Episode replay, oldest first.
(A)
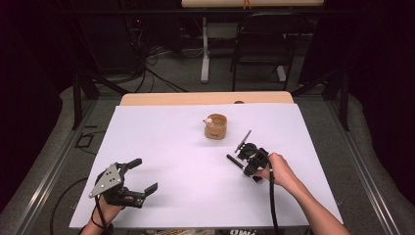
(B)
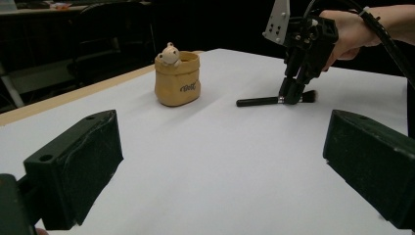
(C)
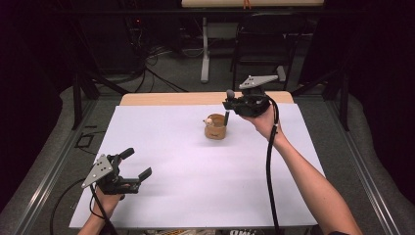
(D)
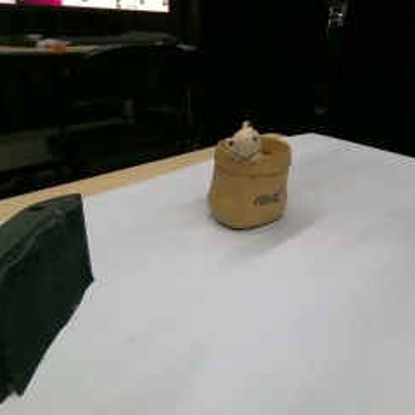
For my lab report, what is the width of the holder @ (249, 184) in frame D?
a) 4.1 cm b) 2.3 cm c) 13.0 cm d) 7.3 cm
d) 7.3 cm
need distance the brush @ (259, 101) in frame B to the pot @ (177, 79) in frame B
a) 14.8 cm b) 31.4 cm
a) 14.8 cm
